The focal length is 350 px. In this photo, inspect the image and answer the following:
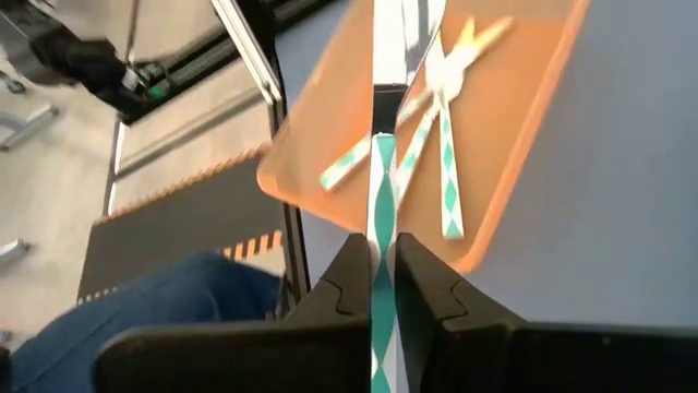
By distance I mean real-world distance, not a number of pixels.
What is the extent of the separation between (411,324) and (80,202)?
9.167ft

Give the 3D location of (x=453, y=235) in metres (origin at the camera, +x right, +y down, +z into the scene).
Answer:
(0.083, 0.032, 0.274)

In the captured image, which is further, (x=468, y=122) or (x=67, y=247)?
(x=67, y=247)

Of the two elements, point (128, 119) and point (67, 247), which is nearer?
point (128, 119)

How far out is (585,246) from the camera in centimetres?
23.8

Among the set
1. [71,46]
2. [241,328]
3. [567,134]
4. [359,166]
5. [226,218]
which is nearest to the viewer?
[241,328]

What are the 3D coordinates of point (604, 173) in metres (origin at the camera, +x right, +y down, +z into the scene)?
(0.184, -0.015, 0.248)

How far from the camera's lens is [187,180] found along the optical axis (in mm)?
1812

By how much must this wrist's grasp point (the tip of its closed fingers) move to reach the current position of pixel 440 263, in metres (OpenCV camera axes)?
(0.011, -0.002, -0.028)

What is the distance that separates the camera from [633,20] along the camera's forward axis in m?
0.28

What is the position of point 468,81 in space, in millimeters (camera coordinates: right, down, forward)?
(111, -101, 318)

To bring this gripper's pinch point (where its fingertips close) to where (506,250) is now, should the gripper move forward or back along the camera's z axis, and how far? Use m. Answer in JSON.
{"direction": "forward", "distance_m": 0.151}

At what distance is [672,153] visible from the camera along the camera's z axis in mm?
234

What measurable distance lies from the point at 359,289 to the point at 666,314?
241 millimetres

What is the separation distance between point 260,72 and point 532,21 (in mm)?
290

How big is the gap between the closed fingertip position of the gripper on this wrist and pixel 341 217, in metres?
0.22

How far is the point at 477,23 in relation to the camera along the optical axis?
0.33m

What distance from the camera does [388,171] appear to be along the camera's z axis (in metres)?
0.10

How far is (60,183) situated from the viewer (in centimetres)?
248.9

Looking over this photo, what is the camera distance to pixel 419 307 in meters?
0.07

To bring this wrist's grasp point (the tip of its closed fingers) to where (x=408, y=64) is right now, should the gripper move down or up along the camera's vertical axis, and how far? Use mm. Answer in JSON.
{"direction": "up", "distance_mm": 55}

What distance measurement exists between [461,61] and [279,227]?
0.777 feet

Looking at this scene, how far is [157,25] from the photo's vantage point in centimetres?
244.1

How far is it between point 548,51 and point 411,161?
0.481 feet

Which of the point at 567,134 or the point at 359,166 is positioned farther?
the point at 359,166

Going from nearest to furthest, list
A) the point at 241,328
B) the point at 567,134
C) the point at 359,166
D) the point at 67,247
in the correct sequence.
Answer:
the point at 241,328 < the point at 567,134 < the point at 359,166 < the point at 67,247

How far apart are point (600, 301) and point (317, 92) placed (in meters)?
0.27
